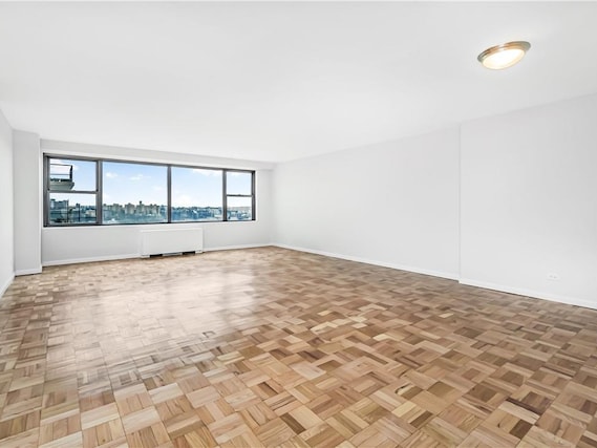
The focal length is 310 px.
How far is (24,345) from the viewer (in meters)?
2.38

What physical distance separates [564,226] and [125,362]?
4.55 meters

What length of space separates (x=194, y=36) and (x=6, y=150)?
13.2 feet

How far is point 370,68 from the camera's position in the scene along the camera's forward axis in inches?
108

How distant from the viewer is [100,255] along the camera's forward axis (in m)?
6.23

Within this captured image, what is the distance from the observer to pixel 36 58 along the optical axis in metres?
2.54

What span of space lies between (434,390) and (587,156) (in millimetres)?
3299

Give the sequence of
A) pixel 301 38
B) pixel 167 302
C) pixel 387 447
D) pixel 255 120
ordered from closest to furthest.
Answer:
pixel 387 447
pixel 301 38
pixel 167 302
pixel 255 120

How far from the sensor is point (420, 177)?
5172 millimetres

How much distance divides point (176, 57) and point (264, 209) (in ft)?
20.2

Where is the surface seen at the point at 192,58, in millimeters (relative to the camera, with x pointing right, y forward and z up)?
(-859, 2536, 1342)

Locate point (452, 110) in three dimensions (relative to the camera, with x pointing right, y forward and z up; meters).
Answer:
(1.91, 3.94, 1.41)

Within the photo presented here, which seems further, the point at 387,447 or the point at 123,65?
the point at 123,65

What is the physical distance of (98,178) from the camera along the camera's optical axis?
633cm

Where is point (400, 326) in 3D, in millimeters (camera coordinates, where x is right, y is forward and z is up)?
(906, 2823, -917)

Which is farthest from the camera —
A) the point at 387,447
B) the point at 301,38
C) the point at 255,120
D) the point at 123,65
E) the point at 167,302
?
the point at 255,120

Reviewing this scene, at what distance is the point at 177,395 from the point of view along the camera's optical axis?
177 centimetres

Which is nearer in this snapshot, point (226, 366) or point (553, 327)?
point (226, 366)

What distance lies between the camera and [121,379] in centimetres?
193

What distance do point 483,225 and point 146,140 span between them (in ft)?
18.2

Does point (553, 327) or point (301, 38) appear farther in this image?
point (553, 327)

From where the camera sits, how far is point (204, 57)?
2522 millimetres

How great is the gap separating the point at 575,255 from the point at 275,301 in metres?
3.37
